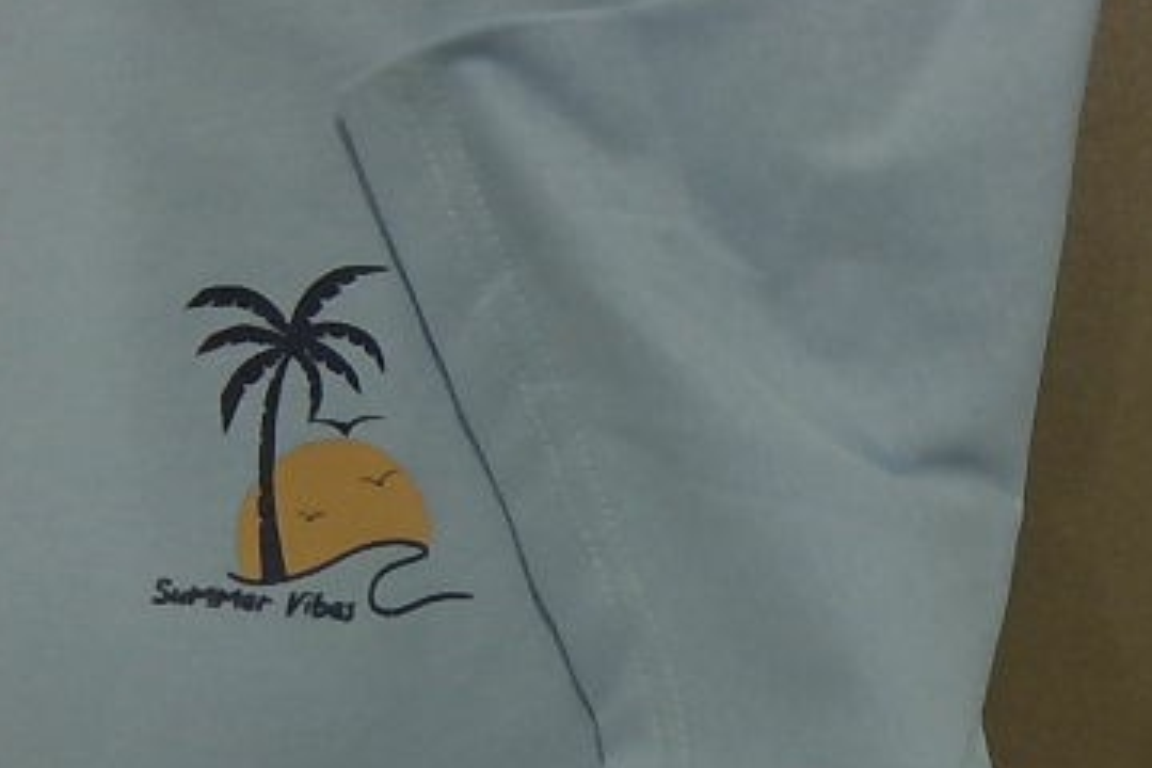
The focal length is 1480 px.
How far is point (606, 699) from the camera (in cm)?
27.3
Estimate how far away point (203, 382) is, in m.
0.287
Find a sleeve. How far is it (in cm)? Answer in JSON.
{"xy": [728, 232], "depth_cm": 28.5}
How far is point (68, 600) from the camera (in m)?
0.282
